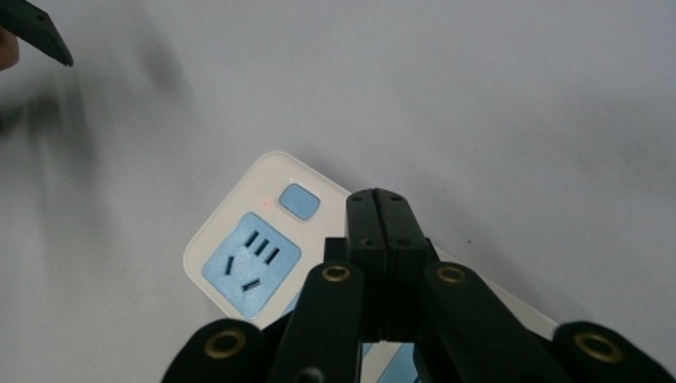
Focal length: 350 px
Say the depth of the tabletop located at [517, 104]. [mm] No need to be exact. -> 177
what is distance of the power strip located at [241, 246] to the camera
[mm] No need to be exact. -> 149
What distance is the spot at pixel [605, 101] from the camera at? [mm] No need to be exact. -> 166
Depth-wise, the spot at pixel [399, 187] or the spot at pixel [434, 31]: which comes first? -> spot at pixel [399, 187]
From this vantage point, how far off is the spot at pixel [437, 96]? [mm] No need to be exact. -> 190
the depth at the spot at pixel [388, 150]? [mm] No need to be exact. -> 184
I want to know how far the spot at pixel [439, 58] is from the camera. [mm] No need to be exact. -> 199
Determine the distance from the spot at pixel [437, 96] to the power strip located at [241, 246]. [mm] No need to be exact. -> 129
